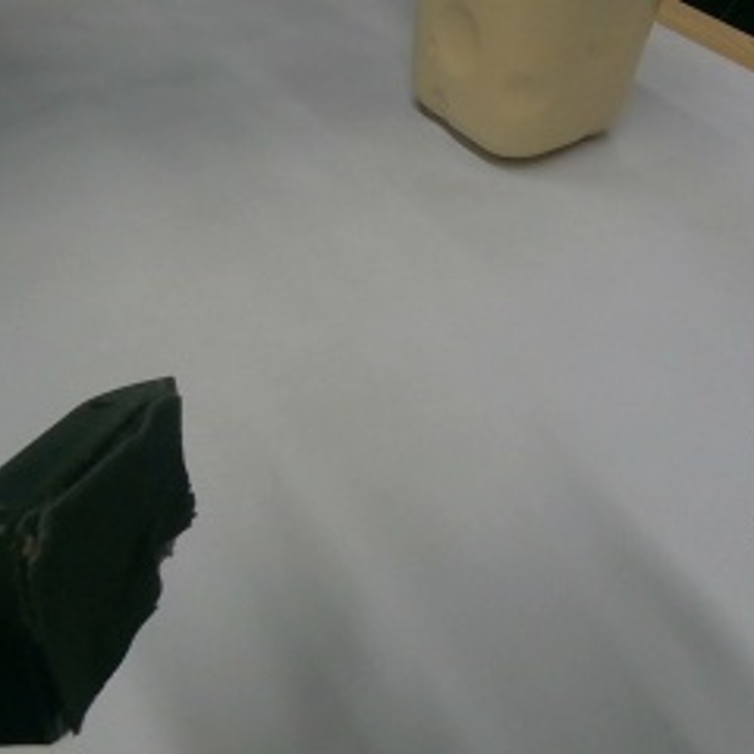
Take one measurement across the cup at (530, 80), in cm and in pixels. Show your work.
Physical span ≈ 9.8 cm
Edges: (413, 80), (633, 80)
Span in pixels = 633 - 413 = 220 px
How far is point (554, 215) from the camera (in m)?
0.29
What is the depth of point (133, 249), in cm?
25.0
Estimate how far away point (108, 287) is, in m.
0.24
